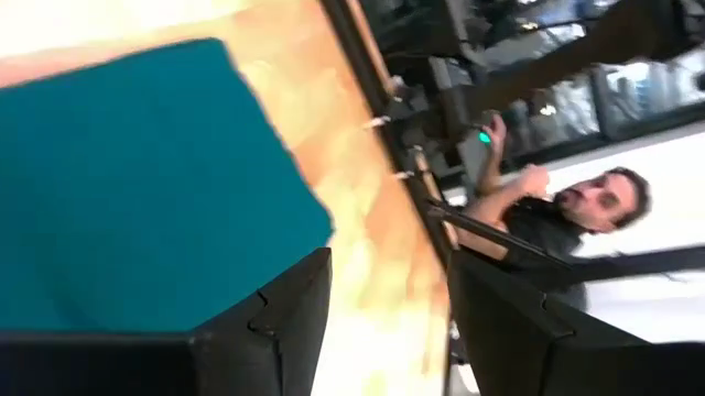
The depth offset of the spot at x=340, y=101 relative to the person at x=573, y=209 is -18.0 in.
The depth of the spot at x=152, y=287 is 8.4 in.
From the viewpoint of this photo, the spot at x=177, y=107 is 10.2 in away.
